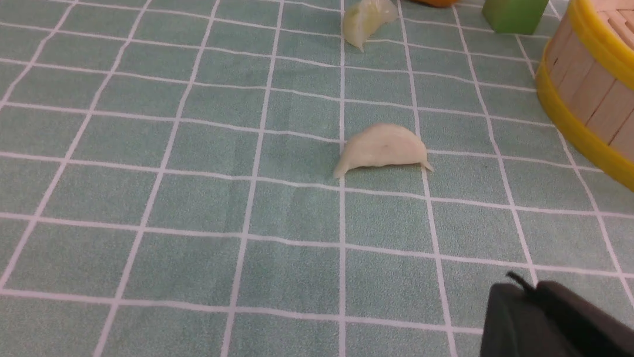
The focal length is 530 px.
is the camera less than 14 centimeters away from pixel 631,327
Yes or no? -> no
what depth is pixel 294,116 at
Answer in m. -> Close to 0.319 meters.
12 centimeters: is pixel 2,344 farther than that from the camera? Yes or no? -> yes
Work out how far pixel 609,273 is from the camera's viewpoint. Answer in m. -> That's 0.264 meters.
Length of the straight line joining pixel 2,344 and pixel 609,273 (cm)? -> 27.3 centimeters
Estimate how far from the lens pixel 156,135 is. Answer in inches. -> 11.5 inches or so.
